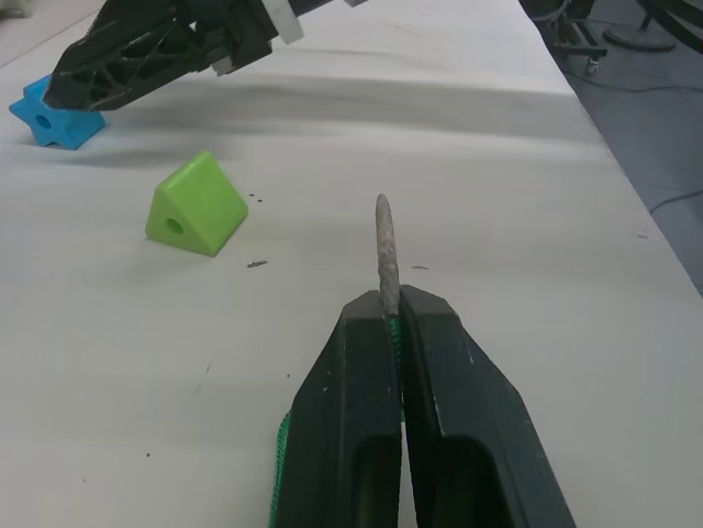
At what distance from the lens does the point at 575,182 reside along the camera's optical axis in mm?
206

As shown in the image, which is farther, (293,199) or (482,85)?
(482,85)

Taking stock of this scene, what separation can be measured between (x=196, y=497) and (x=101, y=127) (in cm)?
21.1

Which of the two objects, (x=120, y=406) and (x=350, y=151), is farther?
(x=350, y=151)

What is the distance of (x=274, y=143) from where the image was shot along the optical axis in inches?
8.91

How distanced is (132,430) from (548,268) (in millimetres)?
150

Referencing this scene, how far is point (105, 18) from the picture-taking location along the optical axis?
18.2cm

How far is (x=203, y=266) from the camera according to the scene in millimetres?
163

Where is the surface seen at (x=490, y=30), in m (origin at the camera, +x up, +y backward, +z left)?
(0.196, -0.362, -0.118)

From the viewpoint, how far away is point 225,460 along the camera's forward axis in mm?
113

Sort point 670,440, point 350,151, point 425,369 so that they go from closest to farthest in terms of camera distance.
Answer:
point 425,369, point 670,440, point 350,151

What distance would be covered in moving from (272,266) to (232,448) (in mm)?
69

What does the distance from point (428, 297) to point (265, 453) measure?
2.50 inches

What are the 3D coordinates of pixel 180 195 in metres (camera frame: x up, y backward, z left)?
(0.025, -0.157, 0.062)

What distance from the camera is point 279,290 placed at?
0.508ft

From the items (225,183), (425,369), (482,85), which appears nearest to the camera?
(425,369)

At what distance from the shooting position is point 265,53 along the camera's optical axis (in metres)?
0.21

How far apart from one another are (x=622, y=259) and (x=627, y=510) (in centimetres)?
9.7

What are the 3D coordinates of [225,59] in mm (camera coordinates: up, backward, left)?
(93, -197, 58)

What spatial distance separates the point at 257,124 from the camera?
9.46 inches

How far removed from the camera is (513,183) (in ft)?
0.67

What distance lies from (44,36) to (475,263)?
0.39 meters

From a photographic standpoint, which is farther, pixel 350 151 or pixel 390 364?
pixel 350 151
